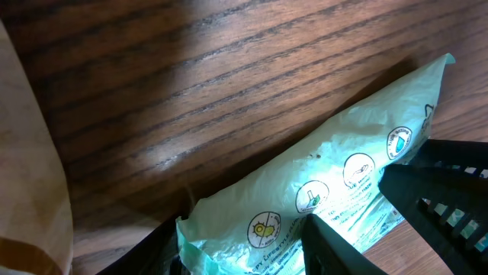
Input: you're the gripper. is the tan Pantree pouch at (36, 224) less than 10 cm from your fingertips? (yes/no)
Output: yes
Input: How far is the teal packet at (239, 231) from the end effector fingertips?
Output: 17 mm
